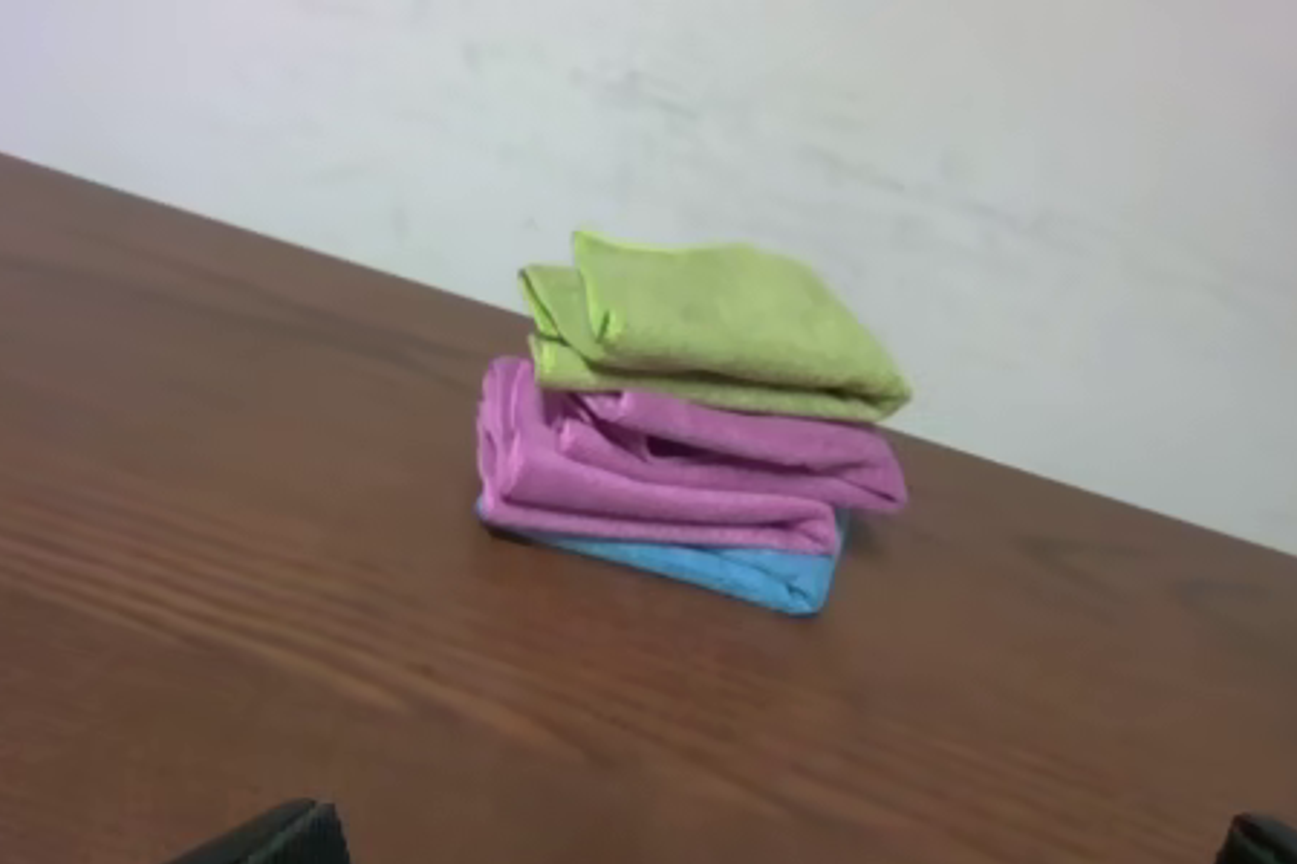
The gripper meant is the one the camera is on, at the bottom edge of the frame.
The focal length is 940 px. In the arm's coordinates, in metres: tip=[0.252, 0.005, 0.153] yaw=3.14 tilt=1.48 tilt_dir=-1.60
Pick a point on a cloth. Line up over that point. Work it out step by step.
Cloth: at (717, 327)
Spot straight below the gripper: below the image
Gap right in the image ~ -0.006 m
Gap up in the image ~ 0.307 m
Image right, in the arm's axes = (cos(yaw), sin(yaw)) = (cos(3.14), sin(3.14)) = (-1.000, 0.002)
Image up, in the arm's axes = (-sin(yaw), cos(yaw)) = (-0.002, -1.000)
Move = gap right * image right + gap up * image up = -0.006 * (-1.000, 0.002) + 0.307 * (-0.002, -1.000) = (0.005, -0.307) m
Target = tip + move = (0.252, 0.005) + (0.005, -0.307) = (0.257, -0.302) m
Distance to move = sqrt(0.005**2 + (-0.307)**2) = 0.307 m
Lined up before the move (within 0.02 m)? 0.307 >= 0.02, so no
